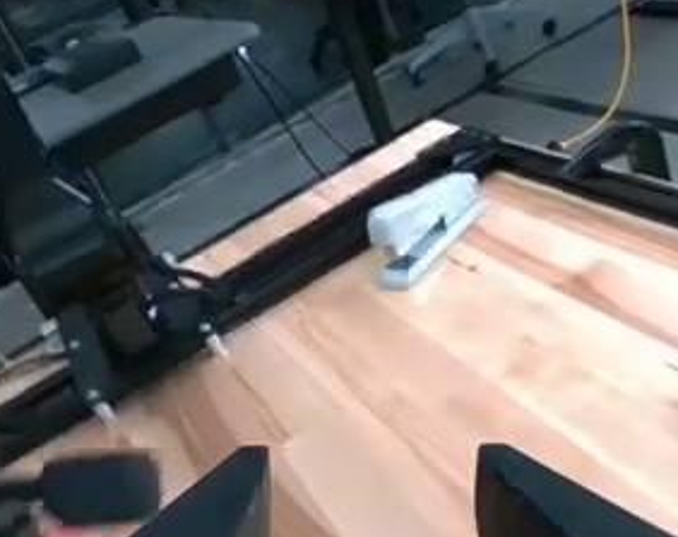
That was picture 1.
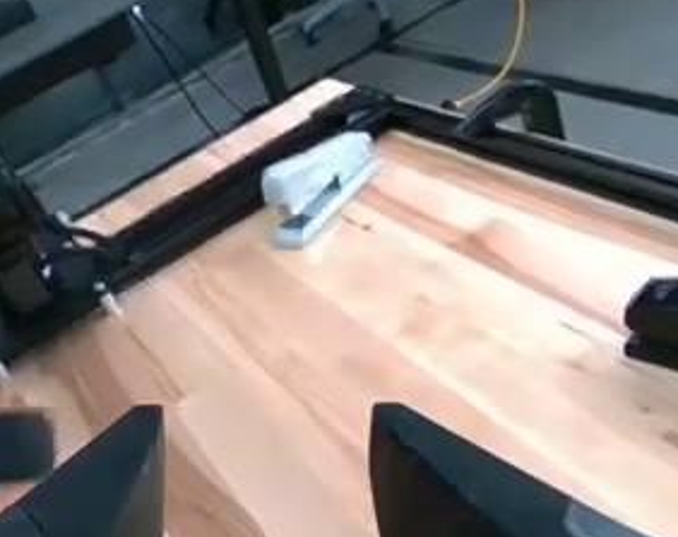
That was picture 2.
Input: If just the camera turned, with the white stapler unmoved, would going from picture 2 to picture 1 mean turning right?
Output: No.
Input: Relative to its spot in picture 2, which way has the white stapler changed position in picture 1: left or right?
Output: Right.
